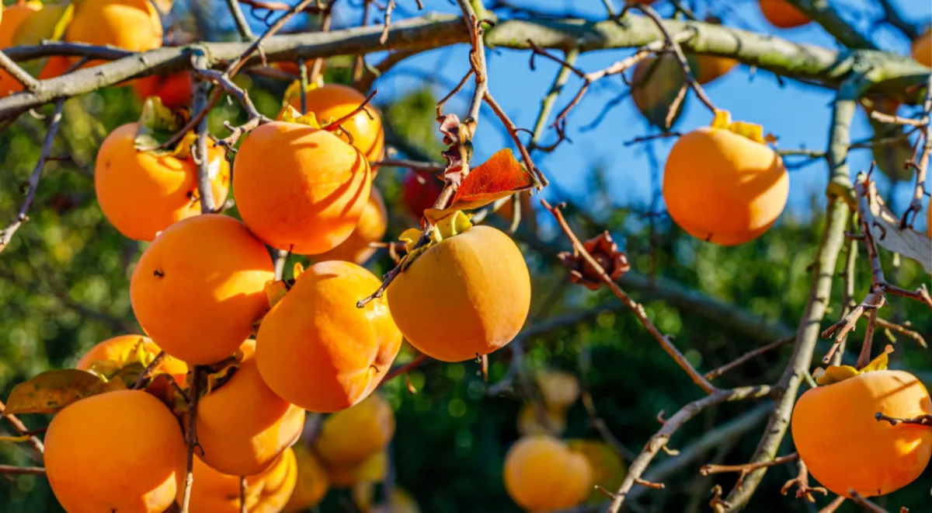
From the lens, the yellow persimmon fruit at (328,339) is about 68.2 cm away.
The persimmon calyx at (850,370) appears at a camera distance of 70.3 cm.
Judging by eye, the ripe orange persimmon at (200,286) is 68.6 cm from the camera.
The yellow persimmon fruit at (328,339) and the ripe orange persimmon at (200,286) sit about 7.1 cm from each other.
The depth of the point at (168,163) is 78.9 cm.
